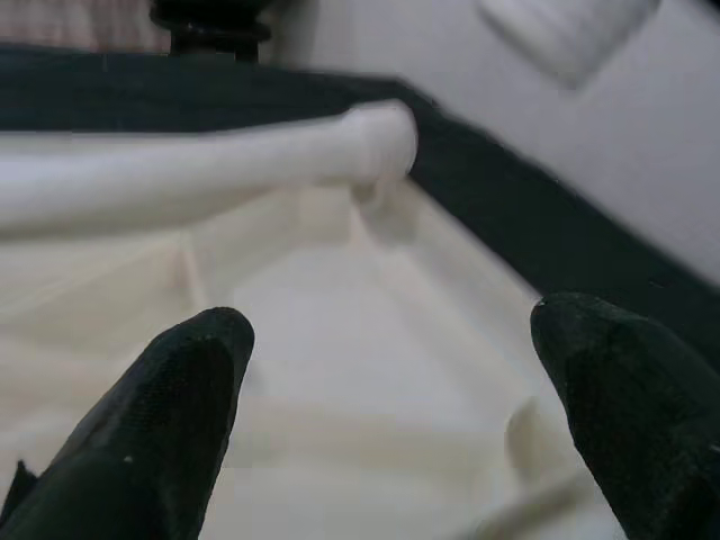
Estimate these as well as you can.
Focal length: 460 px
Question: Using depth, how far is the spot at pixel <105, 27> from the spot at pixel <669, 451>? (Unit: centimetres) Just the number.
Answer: 135.7

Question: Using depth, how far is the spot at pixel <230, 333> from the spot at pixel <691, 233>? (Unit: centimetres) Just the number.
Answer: 49.7

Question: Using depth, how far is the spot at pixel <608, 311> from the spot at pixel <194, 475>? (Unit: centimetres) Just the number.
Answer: 7.4

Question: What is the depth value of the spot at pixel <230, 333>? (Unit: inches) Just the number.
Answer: 3.4

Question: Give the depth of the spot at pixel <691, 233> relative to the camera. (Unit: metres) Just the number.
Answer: 0.443

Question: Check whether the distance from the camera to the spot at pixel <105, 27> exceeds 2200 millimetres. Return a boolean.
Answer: False

